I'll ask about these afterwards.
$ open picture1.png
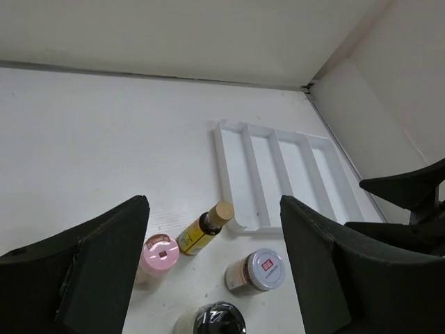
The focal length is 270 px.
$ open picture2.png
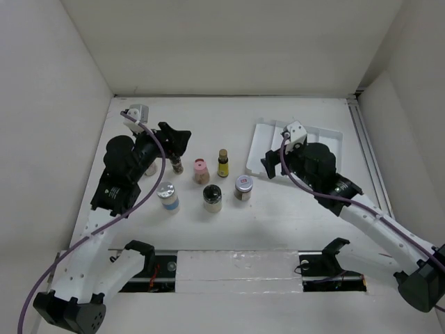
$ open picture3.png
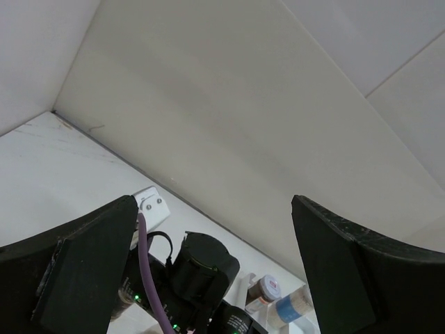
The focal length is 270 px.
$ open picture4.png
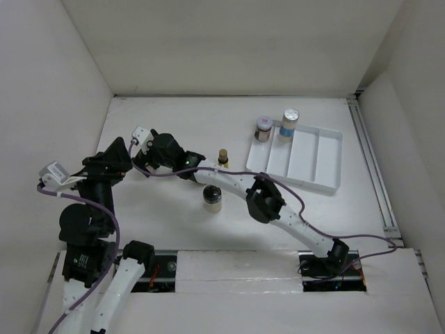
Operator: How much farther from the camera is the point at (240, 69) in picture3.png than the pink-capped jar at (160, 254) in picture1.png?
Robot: 12.2 inches
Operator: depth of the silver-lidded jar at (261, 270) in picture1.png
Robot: 15.8 inches
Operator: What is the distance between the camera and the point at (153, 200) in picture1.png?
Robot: 19.3 inches
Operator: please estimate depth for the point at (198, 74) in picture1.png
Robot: 28.6 inches
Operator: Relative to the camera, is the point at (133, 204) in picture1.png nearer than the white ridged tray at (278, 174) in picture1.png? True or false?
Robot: True
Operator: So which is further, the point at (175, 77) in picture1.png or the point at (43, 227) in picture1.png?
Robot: The point at (175, 77) in picture1.png
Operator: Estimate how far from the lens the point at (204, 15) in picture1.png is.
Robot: 22.9 inches
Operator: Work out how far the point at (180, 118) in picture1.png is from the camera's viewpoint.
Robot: 24.4 inches
